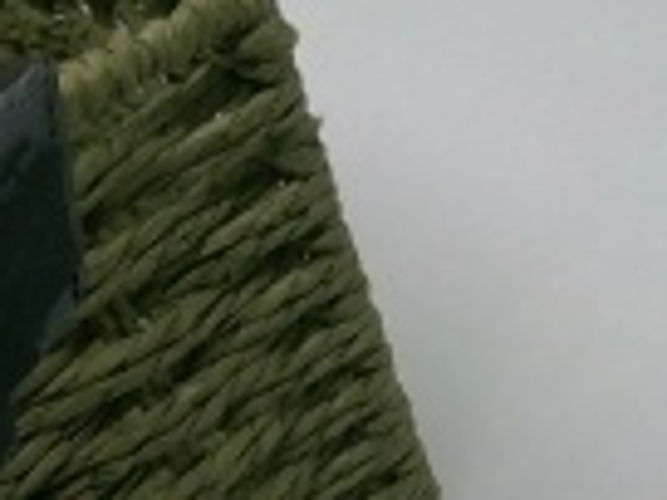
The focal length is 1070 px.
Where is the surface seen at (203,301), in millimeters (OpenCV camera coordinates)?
(-16, 6, 139)

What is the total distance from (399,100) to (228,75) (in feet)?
0.636

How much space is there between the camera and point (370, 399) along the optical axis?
0.546 ft

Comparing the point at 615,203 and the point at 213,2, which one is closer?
the point at 213,2

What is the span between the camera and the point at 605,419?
0.694ft

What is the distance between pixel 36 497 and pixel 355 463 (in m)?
0.052

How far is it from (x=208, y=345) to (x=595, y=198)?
146 mm

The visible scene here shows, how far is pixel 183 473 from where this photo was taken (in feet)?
0.488

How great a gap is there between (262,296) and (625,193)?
0.471 ft

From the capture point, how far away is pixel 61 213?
0.094m

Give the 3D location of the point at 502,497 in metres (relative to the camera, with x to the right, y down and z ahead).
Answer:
(0.033, 0.047, 0.205)

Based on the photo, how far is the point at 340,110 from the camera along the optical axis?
325 millimetres

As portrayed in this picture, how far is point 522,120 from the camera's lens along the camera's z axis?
295mm

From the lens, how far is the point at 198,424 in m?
0.147

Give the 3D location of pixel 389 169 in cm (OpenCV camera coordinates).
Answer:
(1.6, -2.3, 29.5)

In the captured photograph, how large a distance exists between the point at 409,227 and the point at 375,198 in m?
0.018

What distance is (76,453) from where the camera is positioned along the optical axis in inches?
5.38

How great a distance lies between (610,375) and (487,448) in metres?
0.030

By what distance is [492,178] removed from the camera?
28.0cm
